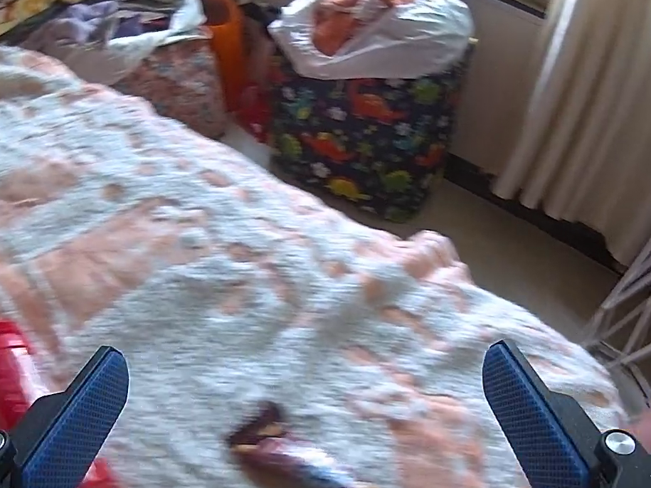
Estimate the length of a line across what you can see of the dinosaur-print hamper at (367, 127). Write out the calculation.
Physical size ≈ 50.1 cm
Opposite edges: (271, 124), (452, 131)
Apparent size = √((452 − 271)² + (131 − 124)²) = 181 px
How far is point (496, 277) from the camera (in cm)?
111.2
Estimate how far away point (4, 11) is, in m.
1.02
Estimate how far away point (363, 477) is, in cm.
17.7
